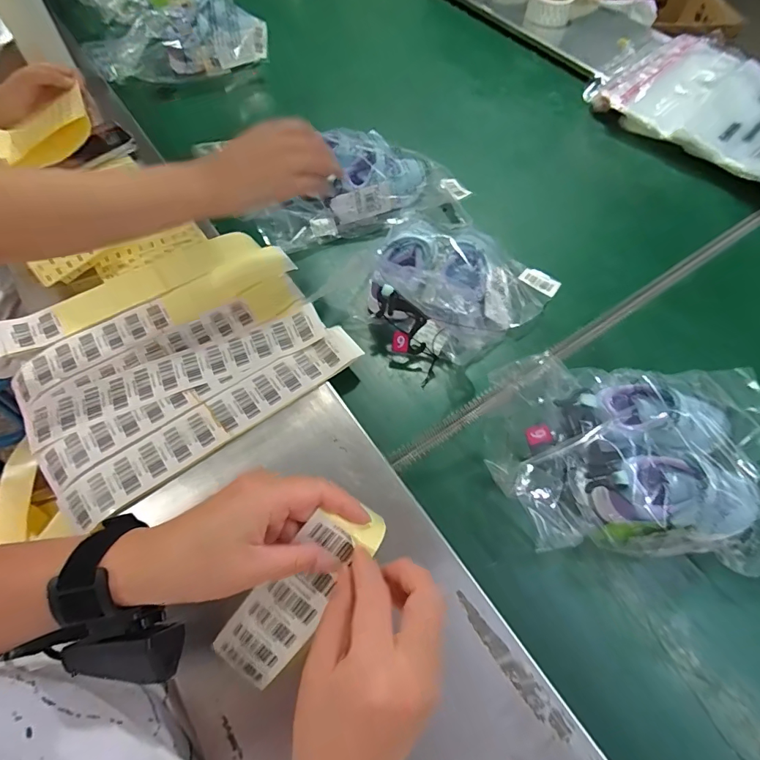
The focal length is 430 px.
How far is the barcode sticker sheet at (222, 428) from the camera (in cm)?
44.9
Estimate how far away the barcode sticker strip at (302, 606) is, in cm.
31.1
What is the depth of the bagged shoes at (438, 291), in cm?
54.6
